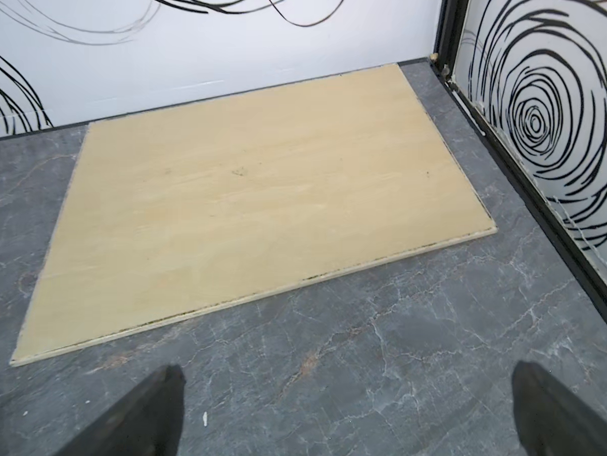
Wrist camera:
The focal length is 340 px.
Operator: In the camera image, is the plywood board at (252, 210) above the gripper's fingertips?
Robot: yes
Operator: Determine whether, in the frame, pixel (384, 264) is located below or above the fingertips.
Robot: above
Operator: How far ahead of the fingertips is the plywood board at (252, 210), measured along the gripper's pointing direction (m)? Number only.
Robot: 0.256
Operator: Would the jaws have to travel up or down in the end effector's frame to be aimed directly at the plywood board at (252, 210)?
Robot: down
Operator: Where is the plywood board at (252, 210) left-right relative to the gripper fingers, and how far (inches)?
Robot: left 4.3
